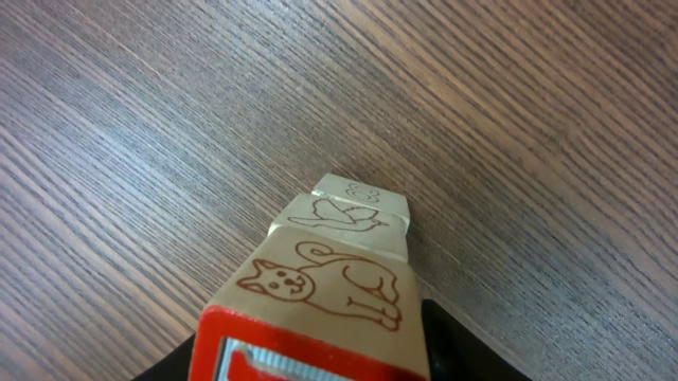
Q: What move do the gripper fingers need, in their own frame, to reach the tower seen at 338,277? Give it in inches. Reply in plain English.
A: Approximately 0.0 inches to the right, 1.2 inches up and 0.8 inches back.
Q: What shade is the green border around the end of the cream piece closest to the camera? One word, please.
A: Red
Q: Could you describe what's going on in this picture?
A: The camera looks down at a brown surface with a striped wood grain. Near the bottom, cream-coloured pieces with simple line drawings of animals on their sides appear lined up or stacked, getting narrower away from the camera. Dark parts, probably the gripper, show on either side at the bottom edge.
